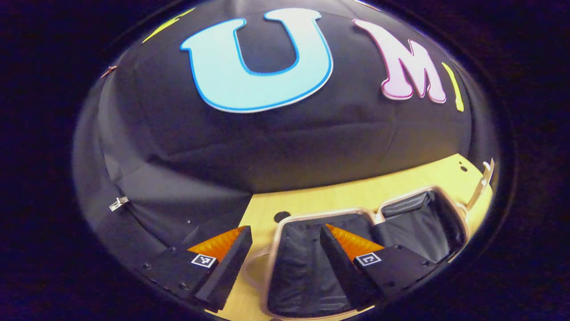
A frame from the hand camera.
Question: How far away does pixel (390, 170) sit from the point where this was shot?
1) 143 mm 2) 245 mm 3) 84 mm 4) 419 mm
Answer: 4

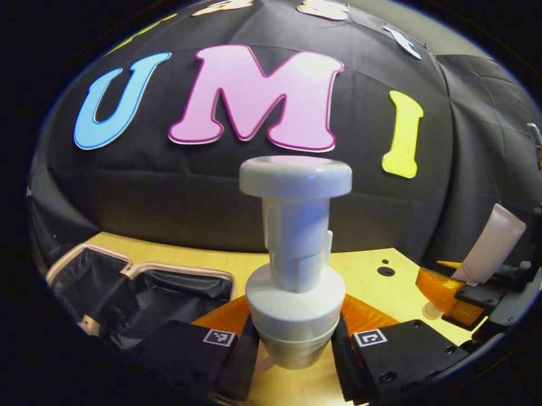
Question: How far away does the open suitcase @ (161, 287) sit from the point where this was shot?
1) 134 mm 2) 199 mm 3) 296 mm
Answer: 3

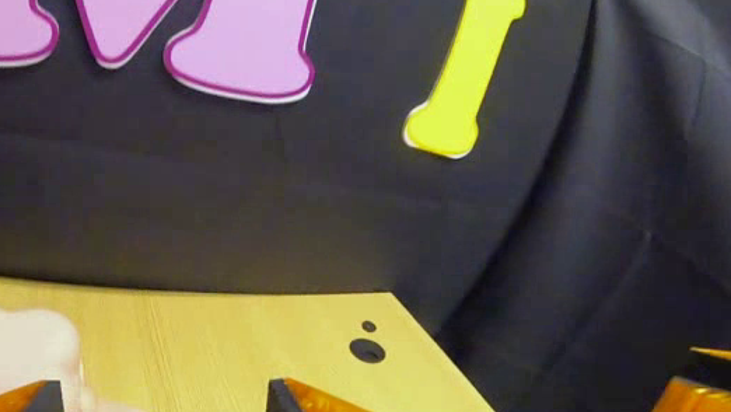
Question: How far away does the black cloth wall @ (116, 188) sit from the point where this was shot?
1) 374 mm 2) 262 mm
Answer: 1

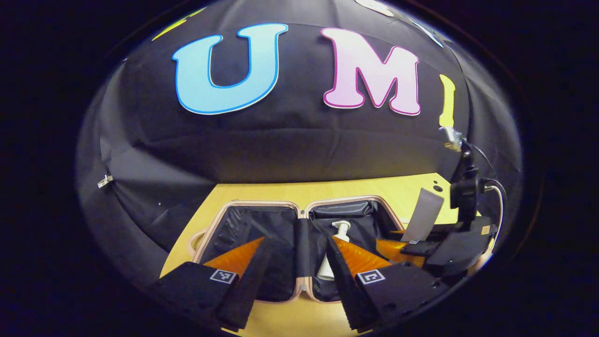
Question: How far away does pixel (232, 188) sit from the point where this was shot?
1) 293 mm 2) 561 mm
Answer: 2

